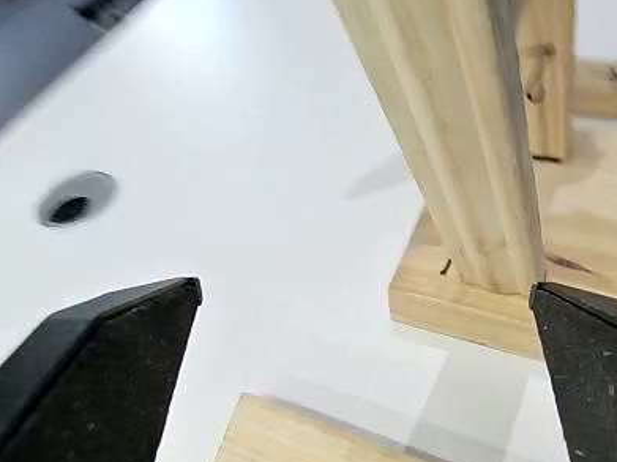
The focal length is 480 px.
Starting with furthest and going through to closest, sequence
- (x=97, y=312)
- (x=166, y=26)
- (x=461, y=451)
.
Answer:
(x=166, y=26), (x=461, y=451), (x=97, y=312)

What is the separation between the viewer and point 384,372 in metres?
0.205

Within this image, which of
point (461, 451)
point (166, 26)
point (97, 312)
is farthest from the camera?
point (166, 26)

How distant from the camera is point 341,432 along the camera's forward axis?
184 mm

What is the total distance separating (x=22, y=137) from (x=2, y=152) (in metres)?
0.019

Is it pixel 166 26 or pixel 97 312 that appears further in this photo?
pixel 166 26

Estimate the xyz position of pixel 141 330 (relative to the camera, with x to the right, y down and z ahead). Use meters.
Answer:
(-0.027, 0.017, 0.083)

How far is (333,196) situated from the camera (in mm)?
292

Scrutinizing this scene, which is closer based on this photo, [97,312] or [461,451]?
[97,312]

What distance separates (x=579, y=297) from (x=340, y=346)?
150 millimetres

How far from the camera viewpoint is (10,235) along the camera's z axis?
34.3 cm

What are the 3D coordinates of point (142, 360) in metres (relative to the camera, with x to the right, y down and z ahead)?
(-0.027, 0.022, 0.083)

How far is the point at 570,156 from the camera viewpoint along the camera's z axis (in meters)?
0.227

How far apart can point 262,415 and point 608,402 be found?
0.158m

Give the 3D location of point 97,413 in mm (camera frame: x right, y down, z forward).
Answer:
(-30, 26, 72)

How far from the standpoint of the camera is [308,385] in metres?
0.211

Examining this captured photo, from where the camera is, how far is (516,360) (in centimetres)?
19.1

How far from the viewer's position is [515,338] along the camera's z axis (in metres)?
0.186

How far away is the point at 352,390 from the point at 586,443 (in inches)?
5.62

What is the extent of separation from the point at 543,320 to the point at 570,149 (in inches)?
6.79

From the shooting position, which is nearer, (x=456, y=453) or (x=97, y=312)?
(x=97, y=312)

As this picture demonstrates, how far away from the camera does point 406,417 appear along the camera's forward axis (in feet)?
0.623
